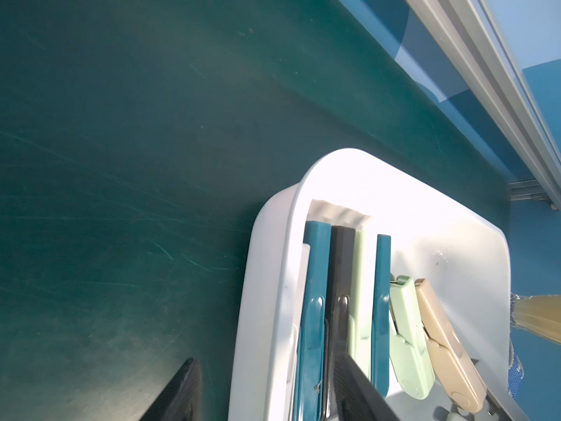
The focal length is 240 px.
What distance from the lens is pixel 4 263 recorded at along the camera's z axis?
0.321ft

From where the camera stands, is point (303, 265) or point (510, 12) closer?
point (303, 265)

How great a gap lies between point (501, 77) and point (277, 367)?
1.030 ft

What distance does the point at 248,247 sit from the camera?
0.173 m

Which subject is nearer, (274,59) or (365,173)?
(365,173)

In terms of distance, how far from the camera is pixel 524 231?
555 mm

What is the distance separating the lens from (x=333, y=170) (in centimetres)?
13.2

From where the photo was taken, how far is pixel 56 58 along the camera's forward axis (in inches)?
4.41

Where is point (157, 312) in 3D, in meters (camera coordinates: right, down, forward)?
(-0.074, 0.057, 0.134)

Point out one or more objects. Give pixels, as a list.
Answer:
- box wall (271, 255)

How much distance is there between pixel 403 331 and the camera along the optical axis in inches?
8.96

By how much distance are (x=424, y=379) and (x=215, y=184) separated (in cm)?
26.0

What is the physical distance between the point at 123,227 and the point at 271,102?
0.440 ft

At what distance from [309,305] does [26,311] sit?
0.487ft

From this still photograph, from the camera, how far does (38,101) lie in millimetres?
107

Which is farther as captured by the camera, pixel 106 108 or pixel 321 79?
pixel 321 79

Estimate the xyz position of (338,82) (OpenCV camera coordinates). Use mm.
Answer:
(55, -115, 234)

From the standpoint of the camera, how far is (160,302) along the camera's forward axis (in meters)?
0.135
